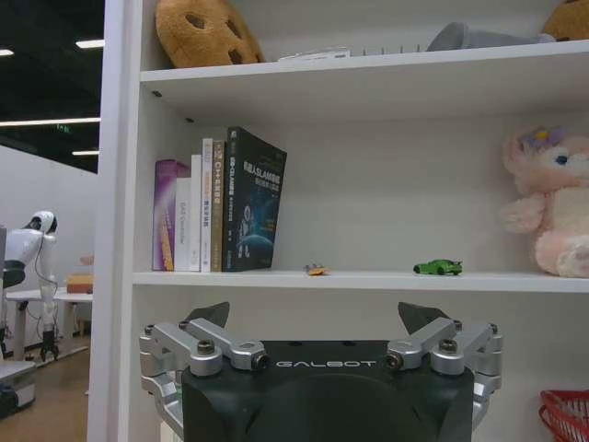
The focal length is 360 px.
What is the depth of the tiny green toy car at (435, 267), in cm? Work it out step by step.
True span: about 7.6 cm
Edges: (413, 267), (461, 267)
Span in pixels = 461 - 413 = 48 px
Distance from the camera = focal length * true span / span in pixels = 360 * 7.6 / 48 = 57.0 cm
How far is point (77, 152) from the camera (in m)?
5.257
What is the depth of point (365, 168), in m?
0.785
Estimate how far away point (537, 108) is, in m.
0.711
